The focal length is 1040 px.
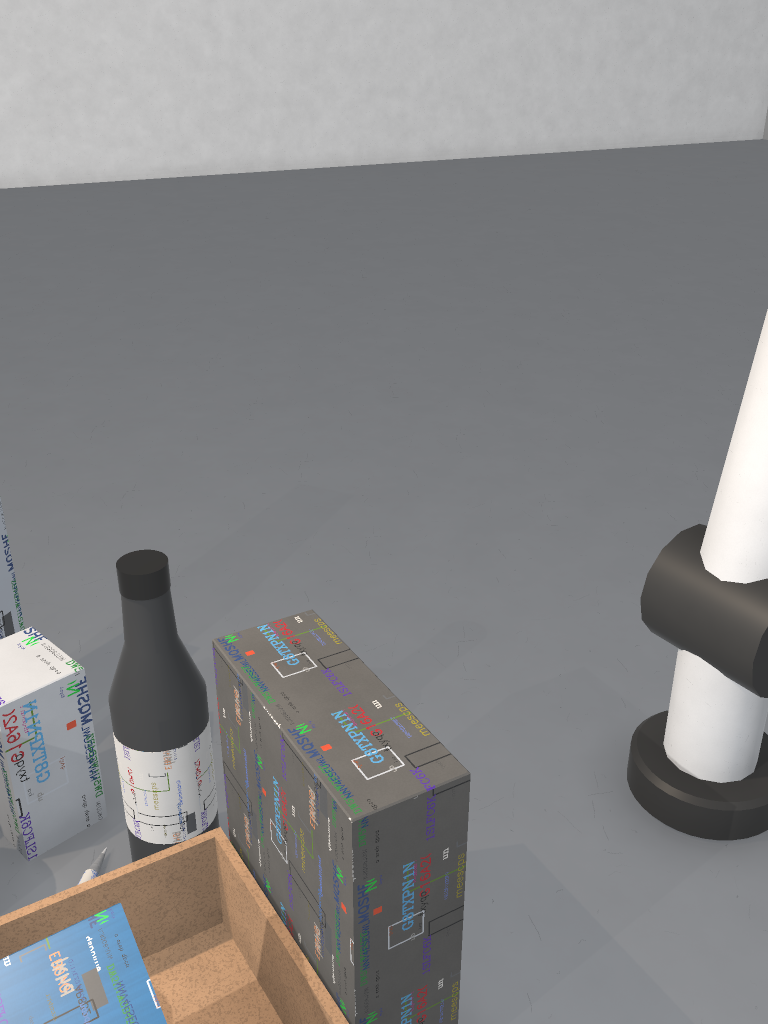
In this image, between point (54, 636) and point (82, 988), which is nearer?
point (82, 988)

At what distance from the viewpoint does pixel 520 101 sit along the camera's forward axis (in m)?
3.534

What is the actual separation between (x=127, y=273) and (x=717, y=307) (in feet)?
3.835

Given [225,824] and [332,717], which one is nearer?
[332,717]

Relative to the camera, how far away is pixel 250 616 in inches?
38.52

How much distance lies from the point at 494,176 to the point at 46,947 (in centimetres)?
305.2

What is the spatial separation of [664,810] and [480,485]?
567 millimetres

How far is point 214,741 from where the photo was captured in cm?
81.7

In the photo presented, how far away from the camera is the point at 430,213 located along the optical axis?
8.837 feet

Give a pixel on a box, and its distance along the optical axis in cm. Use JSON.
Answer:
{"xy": [345, 819], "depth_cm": 45.6}

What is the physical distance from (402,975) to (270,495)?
2.471 feet

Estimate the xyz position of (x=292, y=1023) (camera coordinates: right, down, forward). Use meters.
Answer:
(-0.051, 0.284, 0.575)

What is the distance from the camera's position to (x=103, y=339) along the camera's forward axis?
173.8 centimetres

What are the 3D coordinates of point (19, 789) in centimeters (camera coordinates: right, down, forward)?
(-23.8, 18.1, 67.8)

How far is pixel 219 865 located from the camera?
0.630 m

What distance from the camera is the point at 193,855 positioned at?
0.620m

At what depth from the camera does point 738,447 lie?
649 mm

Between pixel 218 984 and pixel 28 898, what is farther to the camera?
pixel 28 898
